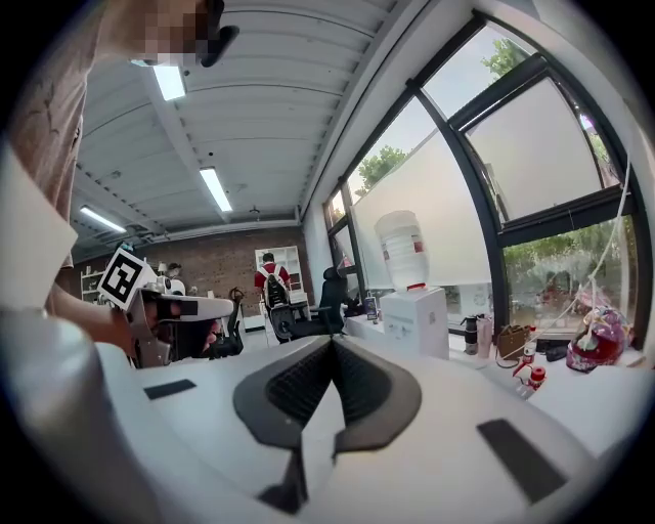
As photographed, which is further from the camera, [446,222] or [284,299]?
[284,299]

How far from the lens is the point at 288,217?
382.0 centimetres

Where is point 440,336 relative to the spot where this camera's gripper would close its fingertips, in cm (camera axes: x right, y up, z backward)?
(62.2, -38.0, -61.7)

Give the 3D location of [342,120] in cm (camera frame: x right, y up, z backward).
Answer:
(11.4, 156.0, -138.3)

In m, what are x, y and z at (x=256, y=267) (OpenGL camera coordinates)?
(-1.821, -0.183, -3.512)

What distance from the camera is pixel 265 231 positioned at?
12.158ft

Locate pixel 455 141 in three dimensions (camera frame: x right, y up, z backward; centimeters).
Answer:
(83.6, 80.0, -72.4)

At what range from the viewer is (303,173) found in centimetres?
249.8

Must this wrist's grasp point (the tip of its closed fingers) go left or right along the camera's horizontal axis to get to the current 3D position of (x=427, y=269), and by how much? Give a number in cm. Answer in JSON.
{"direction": "right", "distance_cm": 53.9}

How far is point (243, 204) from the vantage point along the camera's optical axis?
298.9cm

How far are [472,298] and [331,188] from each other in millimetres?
2629

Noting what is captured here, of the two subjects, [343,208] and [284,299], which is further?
[343,208]

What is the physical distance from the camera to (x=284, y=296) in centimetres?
205.4

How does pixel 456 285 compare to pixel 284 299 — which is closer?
pixel 456 285

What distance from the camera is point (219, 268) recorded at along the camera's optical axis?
324.3 cm

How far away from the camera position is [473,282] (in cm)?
87.4

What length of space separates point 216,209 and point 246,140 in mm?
1763

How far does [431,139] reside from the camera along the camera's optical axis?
950 millimetres

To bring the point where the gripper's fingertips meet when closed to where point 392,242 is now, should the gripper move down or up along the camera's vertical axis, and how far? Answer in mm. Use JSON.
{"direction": "up", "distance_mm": 155}

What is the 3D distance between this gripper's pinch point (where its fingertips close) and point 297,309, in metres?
2.05

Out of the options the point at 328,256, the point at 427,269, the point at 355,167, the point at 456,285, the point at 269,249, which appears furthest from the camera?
the point at 269,249

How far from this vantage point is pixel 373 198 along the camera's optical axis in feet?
5.99

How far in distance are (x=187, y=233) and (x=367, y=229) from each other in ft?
12.96

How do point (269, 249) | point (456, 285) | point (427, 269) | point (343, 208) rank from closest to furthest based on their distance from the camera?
point (427, 269)
point (456, 285)
point (343, 208)
point (269, 249)

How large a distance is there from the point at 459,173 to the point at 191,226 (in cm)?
474.4

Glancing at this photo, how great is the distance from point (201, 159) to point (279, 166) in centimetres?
118.0

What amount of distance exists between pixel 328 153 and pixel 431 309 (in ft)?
7.14
